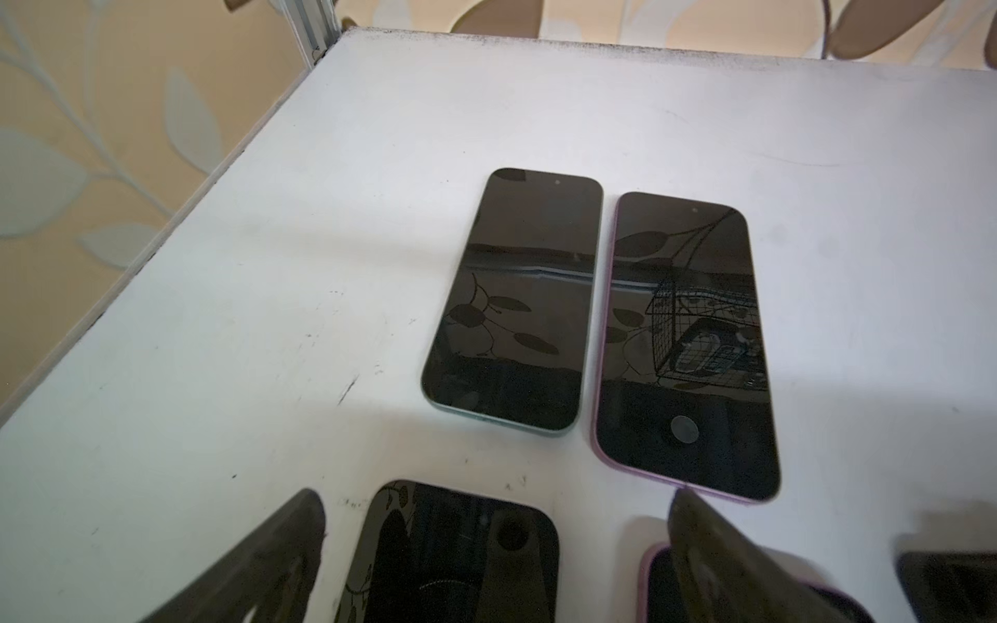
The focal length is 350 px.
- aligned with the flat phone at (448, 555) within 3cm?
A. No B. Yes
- A.
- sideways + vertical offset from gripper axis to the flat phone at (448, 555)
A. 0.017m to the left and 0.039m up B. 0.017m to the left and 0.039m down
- B.
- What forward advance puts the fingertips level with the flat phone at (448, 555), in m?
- 0.010m
